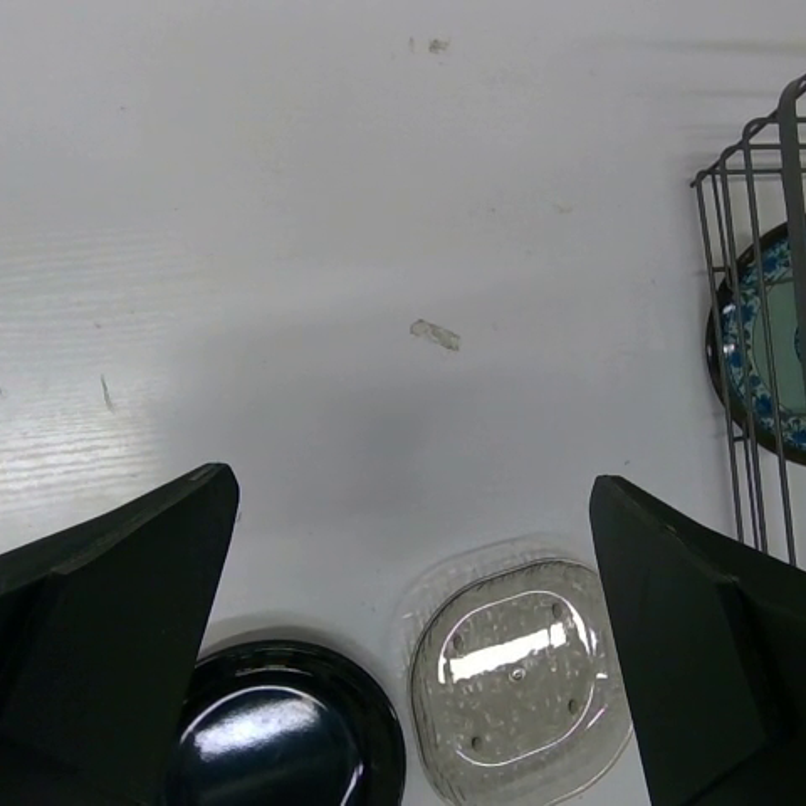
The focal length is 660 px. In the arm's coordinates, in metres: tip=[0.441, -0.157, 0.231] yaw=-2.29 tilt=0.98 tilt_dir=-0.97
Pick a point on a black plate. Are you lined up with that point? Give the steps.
Black plate: pixel (289, 722)
Going straight down, the gripper lands at: (289, 459)
Error right in the image: about 0.001 m
Error up in the image: about -0.136 m
Image right, in the arm's axes = (cos(yaw), sin(yaw)) = (cos(-2.29), sin(-2.29)) = (-0.659, -0.752)
Image up, in the arm's axes = (-sin(yaw), cos(yaw)) = (0.752, -0.659)
Move = error right * image right + error up * image up = 0.001 * (-0.659, -0.752) + (-0.136) * (0.752, -0.659) = (-0.103, 0.089) m
Target = tip + move = (0.441, -0.157) + (-0.103, 0.089) = (0.338, -0.068) m
Length of the move = sqrt((-0.103)^2 + 0.089^2) = 0.136 m
Lined up (within 0.02 m)? 0.136 >= 0.02, so no
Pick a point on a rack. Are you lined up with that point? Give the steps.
Rack: pixel (796, 163)
Going straight down, the gripper lands at: (289, 459)
Error right in the image: about 0.228 m
Error up in the image: about 0.148 m
Image right, in the arm's axes = (cos(yaw), sin(yaw)) = (cos(-2.29), sin(-2.29)) = (-0.659, -0.752)
Image up, in the arm's axes = (-sin(yaw), cos(yaw)) = (0.752, -0.659)
Move = error right * image right + error up * image up = 0.228 * (-0.659, -0.752) + 0.148 * (0.752, -0.659) = (-0.039, -0.269) m
Target = tip + move = (0.441, -0.157) + (-0.039, -0.269) = (0.402, -0.426) m
Length of the move = sqrt((-0.039)^2 + (-0.269)^2) = 0.272 m
Lined up (within 0.02 m)? 0.272 >= 0.02, so no
